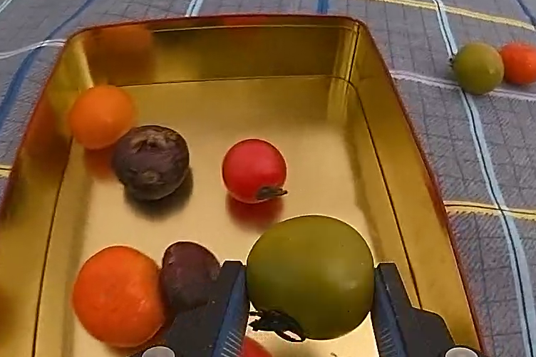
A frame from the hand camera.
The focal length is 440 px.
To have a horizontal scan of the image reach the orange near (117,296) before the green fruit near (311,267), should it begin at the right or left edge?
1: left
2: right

1

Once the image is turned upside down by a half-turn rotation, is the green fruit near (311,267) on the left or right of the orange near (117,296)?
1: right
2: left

2

